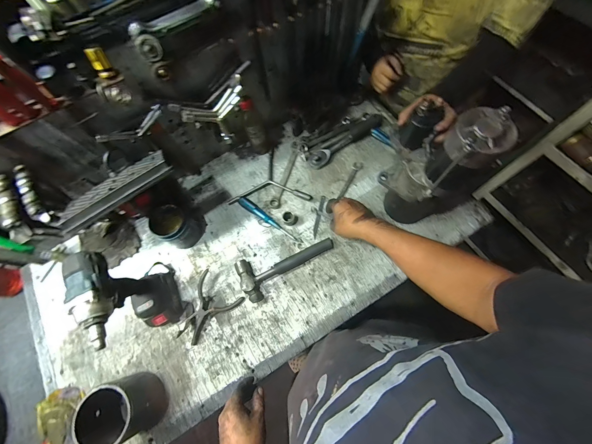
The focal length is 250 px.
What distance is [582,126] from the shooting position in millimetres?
791

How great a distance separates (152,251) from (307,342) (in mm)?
476

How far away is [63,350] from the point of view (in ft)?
2.02

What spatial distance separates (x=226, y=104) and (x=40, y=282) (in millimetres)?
693

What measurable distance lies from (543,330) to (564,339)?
0.02 metres

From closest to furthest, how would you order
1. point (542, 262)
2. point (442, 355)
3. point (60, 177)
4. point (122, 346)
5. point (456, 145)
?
point (442, 355), point (456, 145), point (60, 177), point (122, 346), point (542, 262)

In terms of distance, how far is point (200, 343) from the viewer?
0.60 metres

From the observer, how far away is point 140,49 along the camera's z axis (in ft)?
1.30

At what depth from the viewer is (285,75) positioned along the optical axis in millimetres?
653

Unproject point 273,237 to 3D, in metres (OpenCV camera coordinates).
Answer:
(-0.059, 0.040, 0.674)

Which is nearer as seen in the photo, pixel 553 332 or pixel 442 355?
pixel 553 332

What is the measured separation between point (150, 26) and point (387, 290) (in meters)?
0.70

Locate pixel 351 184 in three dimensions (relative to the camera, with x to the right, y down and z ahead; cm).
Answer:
(15.5, -10.5, 71.1)

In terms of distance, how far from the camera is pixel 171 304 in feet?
1.96

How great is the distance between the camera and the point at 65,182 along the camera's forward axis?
55.9 cm

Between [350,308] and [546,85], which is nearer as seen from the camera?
[350,308]

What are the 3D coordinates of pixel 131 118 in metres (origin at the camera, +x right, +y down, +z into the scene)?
(-0.341, -0.215, 0.526)

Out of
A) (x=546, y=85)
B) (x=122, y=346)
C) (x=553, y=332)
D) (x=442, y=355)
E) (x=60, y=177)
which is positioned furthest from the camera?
(x=546, y=85)

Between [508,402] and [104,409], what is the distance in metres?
0.70

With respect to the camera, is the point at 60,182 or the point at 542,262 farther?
the point at 542,262

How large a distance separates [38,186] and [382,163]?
81.0 cm

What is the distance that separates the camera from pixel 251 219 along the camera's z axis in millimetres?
692

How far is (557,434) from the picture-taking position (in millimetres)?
152
